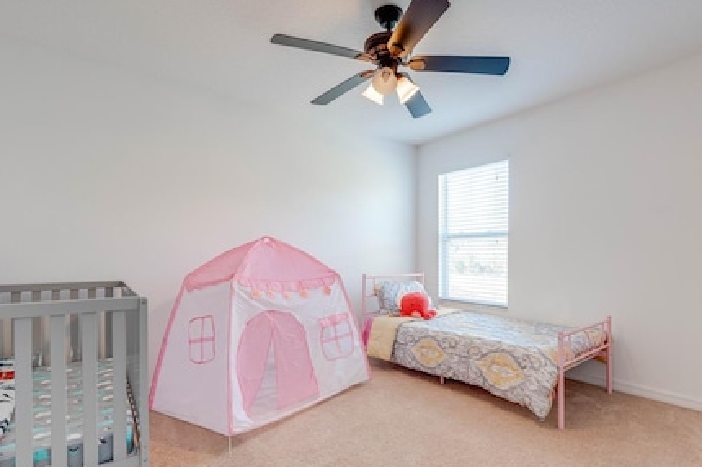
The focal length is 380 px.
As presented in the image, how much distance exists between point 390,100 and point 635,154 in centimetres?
186

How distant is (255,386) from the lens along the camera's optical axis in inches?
93.8

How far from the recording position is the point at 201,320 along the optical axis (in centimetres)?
234

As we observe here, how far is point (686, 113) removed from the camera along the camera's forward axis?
2342 millimetres

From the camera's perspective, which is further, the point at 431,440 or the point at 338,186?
the point at 338,186

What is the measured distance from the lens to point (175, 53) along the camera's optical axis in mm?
2667

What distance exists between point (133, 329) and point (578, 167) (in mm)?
3187

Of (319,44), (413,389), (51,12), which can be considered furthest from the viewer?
(413,389)

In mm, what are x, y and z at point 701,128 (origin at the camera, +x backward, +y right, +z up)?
(-2272, 2230, 662)

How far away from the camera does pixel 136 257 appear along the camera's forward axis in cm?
292

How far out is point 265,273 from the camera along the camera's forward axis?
250cm

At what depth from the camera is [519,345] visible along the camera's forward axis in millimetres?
2321

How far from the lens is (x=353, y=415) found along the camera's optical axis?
239cm

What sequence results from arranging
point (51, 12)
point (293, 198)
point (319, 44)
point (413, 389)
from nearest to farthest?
point (319, 44) → point (51, 12) → point (413, 389) → point (293, 198)

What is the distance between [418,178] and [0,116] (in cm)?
340

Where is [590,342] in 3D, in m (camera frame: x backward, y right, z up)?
(-2.42, 1.64, -0.75)

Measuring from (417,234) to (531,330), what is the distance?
1881 millimetres

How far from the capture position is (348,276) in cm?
388

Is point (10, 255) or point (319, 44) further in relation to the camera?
point (10, 255)

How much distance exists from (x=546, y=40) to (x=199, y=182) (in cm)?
259

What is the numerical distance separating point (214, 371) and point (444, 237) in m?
2.73

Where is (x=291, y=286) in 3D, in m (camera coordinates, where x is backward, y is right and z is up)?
(-2.56, -0.37, -0.36)
